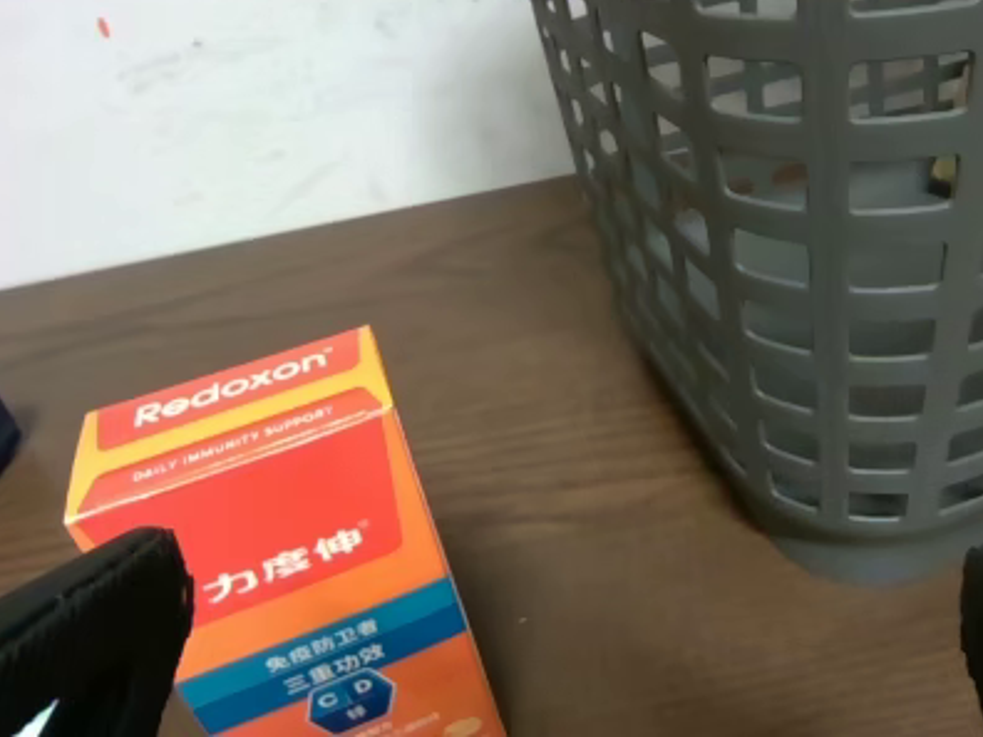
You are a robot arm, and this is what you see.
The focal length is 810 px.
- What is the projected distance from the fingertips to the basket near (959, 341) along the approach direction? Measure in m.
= 0.106
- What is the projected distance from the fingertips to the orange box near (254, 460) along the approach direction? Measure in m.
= 0.064
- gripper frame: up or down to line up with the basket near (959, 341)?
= down
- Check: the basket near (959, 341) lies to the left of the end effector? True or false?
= false
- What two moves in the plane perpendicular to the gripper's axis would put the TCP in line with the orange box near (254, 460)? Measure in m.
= left 0.067, down 0.033
